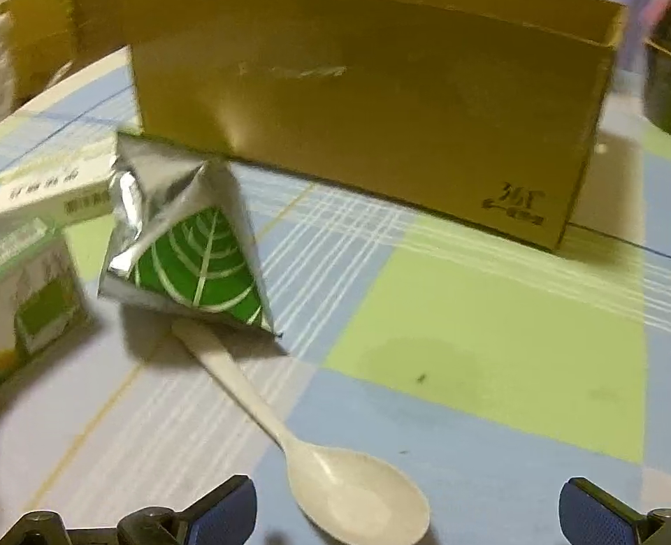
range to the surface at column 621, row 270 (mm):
281
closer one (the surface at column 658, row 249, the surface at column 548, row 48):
surface at column 548, row 48
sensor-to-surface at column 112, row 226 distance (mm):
315
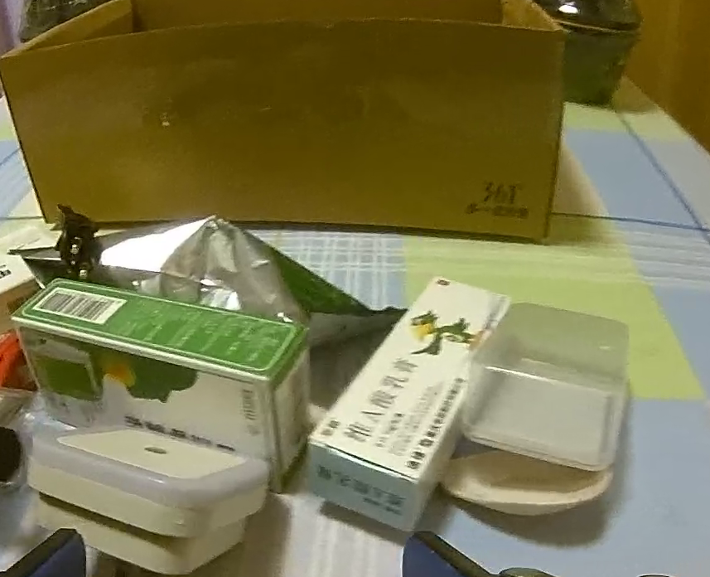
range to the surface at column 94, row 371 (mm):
212
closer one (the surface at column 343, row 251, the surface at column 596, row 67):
surface at column 343, row 251
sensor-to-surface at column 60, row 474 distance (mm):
157
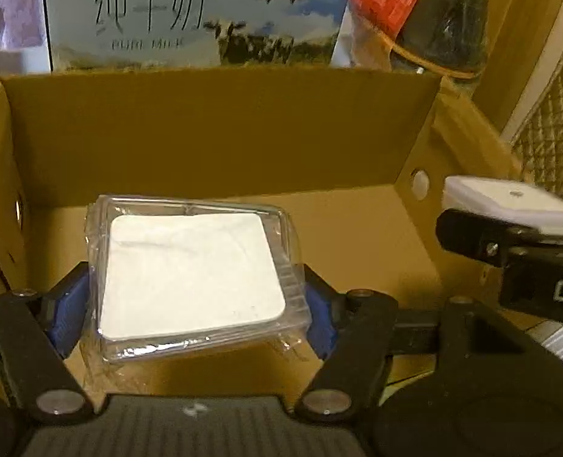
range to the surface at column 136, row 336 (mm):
125
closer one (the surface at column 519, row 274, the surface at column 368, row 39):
surface at column 519, row 274
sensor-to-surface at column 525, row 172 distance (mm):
279
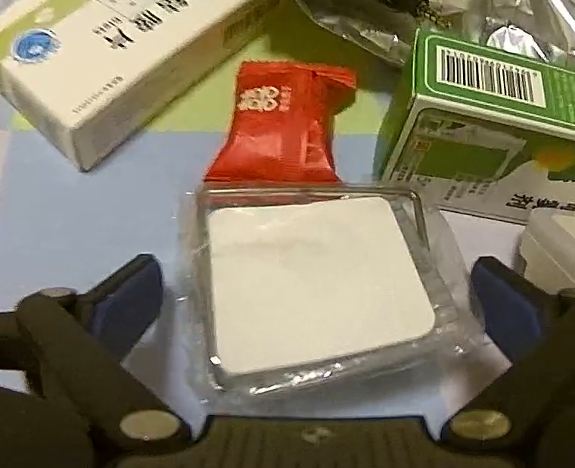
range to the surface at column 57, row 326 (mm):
89
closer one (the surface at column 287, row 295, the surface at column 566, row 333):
surface at column 566, row 333
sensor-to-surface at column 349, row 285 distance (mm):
146
